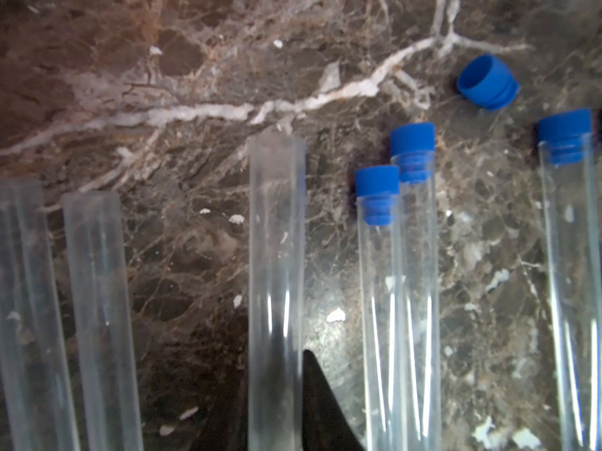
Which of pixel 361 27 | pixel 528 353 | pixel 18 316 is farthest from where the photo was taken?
pixel 528 353

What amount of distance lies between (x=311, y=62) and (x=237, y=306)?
95mm

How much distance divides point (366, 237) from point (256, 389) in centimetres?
6.9

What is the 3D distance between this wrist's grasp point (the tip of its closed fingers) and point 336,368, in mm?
29

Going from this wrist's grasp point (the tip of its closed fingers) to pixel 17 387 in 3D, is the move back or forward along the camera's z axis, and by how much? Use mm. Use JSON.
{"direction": "back", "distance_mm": 22}

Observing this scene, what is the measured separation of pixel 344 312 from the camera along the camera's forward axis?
10.8 cm

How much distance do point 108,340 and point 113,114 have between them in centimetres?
7.4

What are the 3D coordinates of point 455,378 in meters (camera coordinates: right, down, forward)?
(0.067, 0.064, 0.123)

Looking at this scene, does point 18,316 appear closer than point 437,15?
Yes

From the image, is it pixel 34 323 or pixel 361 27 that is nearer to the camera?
pixel 34 323

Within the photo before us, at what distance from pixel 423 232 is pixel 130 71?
0.130m

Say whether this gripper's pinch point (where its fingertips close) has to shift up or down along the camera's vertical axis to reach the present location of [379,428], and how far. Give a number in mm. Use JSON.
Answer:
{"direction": "down", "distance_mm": 31}

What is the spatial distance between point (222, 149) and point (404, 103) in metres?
0.080

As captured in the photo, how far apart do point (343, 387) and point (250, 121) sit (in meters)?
0.107

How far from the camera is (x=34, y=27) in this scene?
0.241 feet

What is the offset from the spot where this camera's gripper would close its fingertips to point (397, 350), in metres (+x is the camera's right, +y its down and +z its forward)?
(0.051, 0.001, 0.018)

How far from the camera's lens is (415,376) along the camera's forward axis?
0.117 meters

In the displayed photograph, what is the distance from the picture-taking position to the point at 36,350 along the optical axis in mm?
75

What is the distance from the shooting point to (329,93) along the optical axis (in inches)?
4.11

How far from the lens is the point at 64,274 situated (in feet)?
0.255

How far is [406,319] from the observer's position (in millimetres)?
115

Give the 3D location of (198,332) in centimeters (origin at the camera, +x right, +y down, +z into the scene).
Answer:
(-3.8, 3.7, 9.1)

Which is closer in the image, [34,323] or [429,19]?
[34,323]

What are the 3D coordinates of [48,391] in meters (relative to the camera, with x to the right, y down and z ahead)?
(-0.085, 0.052, 0.076)

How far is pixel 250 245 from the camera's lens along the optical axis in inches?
3.78

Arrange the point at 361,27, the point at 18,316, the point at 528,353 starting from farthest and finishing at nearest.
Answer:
the point at 528,353 > the point at 361,27 > the point at 18,316

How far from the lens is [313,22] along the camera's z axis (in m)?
0.102
